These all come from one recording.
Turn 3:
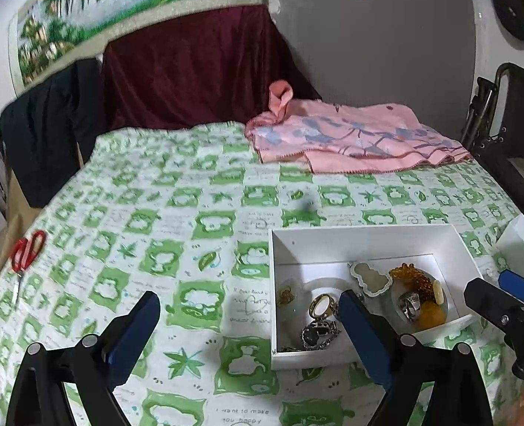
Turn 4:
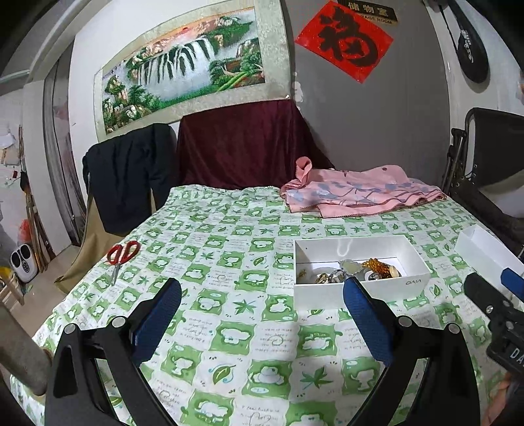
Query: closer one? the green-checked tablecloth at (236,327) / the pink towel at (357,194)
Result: the green-checked tablecloth
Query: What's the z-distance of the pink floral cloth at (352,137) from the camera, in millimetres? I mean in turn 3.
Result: 383 mm
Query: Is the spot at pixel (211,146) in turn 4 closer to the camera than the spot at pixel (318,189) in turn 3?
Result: no
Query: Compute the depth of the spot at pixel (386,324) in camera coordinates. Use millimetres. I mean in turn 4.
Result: 63 mm
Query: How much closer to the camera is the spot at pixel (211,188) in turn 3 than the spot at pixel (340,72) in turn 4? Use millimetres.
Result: 310 mm
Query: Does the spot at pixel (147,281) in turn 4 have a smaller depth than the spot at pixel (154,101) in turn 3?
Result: yes
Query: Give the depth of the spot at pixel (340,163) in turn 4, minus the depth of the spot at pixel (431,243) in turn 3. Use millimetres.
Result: 603 mm
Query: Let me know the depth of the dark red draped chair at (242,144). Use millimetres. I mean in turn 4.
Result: 618 mm
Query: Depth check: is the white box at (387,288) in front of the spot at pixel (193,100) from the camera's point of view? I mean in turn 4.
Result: yes
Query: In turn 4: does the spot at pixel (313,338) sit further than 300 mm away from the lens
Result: no
